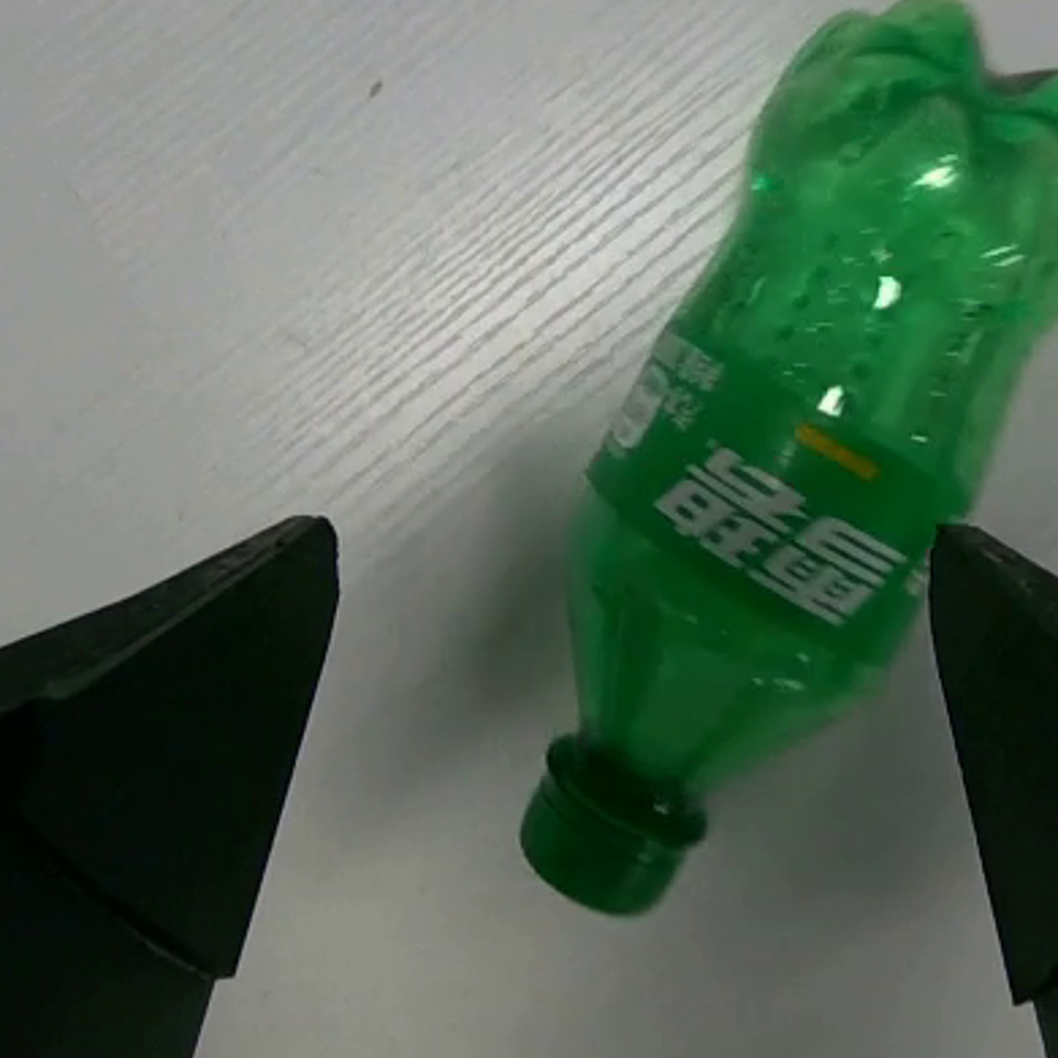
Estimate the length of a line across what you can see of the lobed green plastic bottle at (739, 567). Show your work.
Physical size ≈ 15.3 cm
Edge pixels: (573, 901), (989, 69)
Size in pixels = sqrt((989 - 573)^2 + (901 - 69)^2) = 930 px
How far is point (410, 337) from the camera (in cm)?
21.2
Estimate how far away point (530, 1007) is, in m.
0.225
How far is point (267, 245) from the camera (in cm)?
21.1
